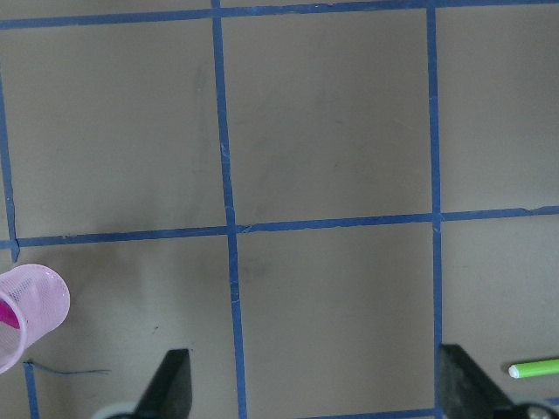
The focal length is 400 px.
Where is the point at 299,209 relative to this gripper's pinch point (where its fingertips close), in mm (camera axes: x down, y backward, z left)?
(-57, -306, -6)

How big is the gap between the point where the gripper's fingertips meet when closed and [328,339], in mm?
338

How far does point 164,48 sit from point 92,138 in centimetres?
12.8

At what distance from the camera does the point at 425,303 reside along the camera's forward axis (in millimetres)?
481

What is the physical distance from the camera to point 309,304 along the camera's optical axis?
476mm

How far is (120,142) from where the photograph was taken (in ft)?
1.480

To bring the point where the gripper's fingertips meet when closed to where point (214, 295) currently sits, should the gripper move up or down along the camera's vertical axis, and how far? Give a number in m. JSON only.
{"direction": "down", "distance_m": 0.043}

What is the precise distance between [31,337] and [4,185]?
0.176 meters

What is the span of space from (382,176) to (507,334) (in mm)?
248

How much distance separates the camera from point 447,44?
0.454m

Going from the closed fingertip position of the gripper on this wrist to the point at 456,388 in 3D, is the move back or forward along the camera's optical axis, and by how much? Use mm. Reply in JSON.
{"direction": "back", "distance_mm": 31}

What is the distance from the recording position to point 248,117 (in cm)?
45.4

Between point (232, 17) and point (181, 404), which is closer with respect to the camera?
point (181, 404)

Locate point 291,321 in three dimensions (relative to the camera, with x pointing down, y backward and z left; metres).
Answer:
(0.136, -0.477, -0.008)

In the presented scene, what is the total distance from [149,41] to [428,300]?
1.428ft

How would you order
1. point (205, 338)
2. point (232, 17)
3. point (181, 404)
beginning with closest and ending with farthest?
point (181, 404), point (232, 17), point (205, 338)

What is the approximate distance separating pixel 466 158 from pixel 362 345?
25.1cm

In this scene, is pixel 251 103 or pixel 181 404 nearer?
pixel 181 404

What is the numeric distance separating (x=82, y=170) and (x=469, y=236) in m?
0.451

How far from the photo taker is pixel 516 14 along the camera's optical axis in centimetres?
45.3

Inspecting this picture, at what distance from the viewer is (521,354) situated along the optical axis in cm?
49.1

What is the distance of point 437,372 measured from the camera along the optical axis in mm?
489

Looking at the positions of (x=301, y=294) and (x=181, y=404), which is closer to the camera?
(x=181, y=404)

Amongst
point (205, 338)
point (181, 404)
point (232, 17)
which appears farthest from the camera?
point (205, 338)

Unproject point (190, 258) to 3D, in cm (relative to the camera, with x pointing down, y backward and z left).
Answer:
(6.0, -46.6, 10.8)

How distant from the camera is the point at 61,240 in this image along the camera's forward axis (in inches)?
18.05

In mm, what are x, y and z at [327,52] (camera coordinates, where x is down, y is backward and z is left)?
(-172, -450, -48)
